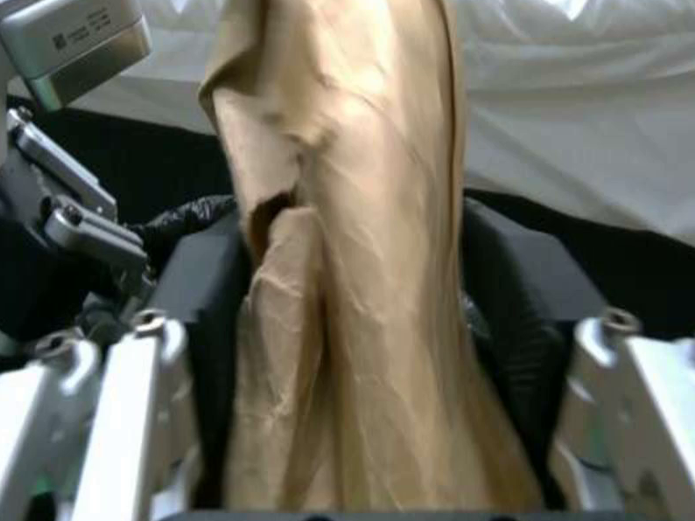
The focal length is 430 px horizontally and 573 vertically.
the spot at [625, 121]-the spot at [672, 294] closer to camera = the spot at [625, 121]
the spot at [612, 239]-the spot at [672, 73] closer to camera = the spot at [672, 73]
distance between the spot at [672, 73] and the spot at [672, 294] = 0.22 m
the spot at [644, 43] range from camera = 0.43 m
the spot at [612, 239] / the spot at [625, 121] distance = 0.11 m
